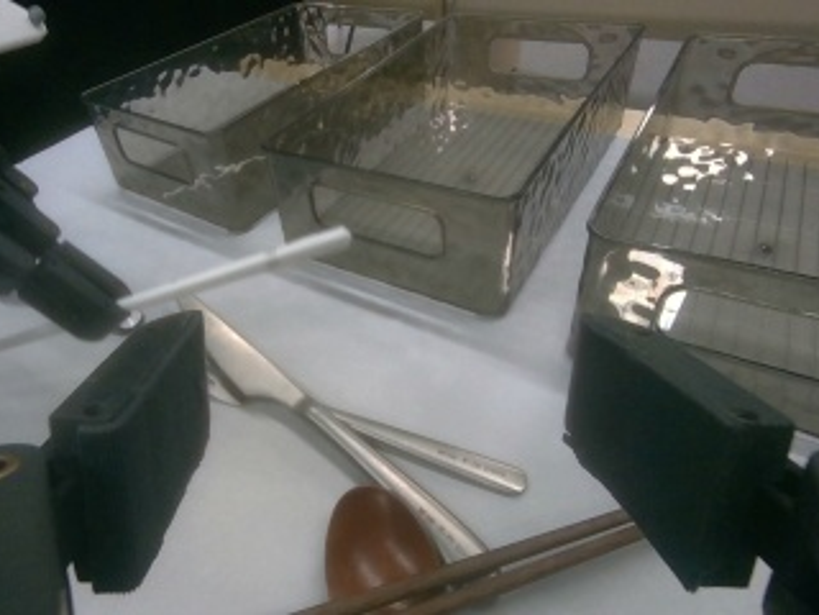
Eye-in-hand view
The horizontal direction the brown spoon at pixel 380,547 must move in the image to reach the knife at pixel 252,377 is left.
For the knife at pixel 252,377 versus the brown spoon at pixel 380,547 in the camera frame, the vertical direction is up.
